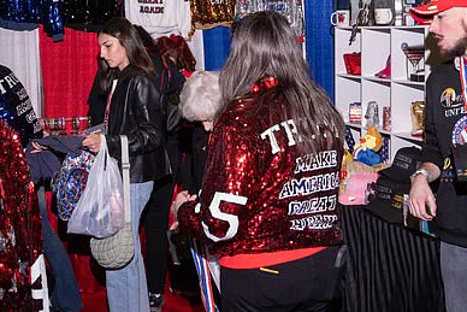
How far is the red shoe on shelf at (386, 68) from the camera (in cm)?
559.8
